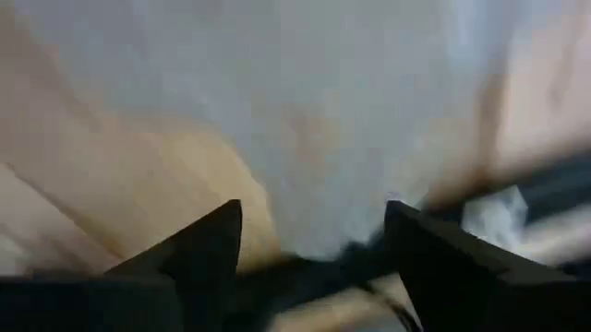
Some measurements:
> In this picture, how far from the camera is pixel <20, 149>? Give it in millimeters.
169
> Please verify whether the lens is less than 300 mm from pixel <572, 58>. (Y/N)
Y
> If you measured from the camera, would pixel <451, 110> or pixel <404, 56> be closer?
pixel <404, 56>
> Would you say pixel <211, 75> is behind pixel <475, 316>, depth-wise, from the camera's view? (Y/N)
Y
